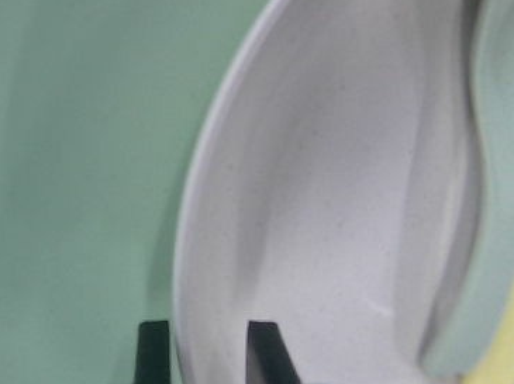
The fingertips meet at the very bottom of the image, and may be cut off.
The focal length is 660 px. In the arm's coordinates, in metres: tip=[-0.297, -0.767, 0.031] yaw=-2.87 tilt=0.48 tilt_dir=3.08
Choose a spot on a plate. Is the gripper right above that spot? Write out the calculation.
Plate: at (327, 222)
Where the gripper would land: (212, 365)
Offset right in the picture ≈ 0.047 m
Offset up in the picture ≈ 0.022 m
Picture right, in the arm's axes = (cos(yaw), sin(yaw)) = (cos(-2.87), sin(-2.87)) = (-0.963, -0.268)
Picture up, in the arm's axes = (-sin(yaw), cos(yaw)) = (0.268, -0.963)
Move = offset right · picture right + offset up · picture up = 0.047 · (-0.963, -0.268) + 0.022 · (0.268, -0.963) = (-0.039, -0.034) m
Goal = tip + move = (-0.297, -0.767) + (-0.039, -0.034) = (-0.336, -0.801) m
Distance to move = √((-0.039)² + (-0.034)²) = 0.052 m
Lined up (within 0.02 m)? 0.052 ≥ 0.02, so no
